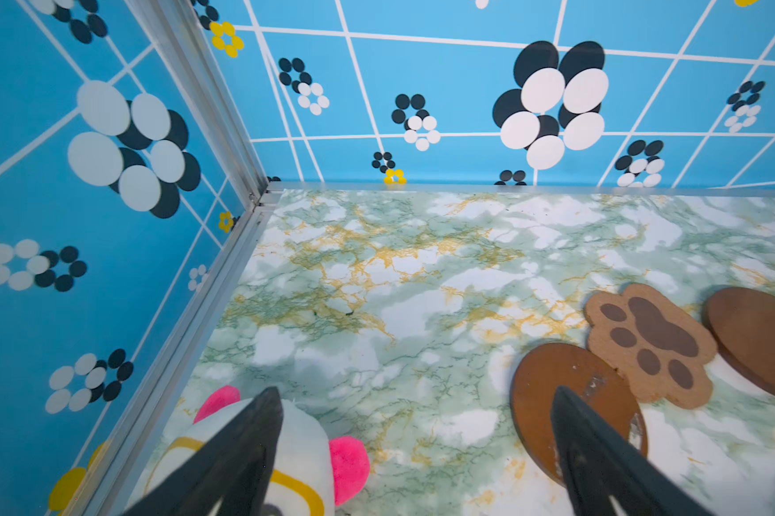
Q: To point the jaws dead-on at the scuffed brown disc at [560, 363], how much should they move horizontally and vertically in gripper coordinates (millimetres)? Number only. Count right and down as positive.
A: [+144, +146]
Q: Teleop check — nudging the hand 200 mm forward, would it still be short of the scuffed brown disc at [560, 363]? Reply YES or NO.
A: NO
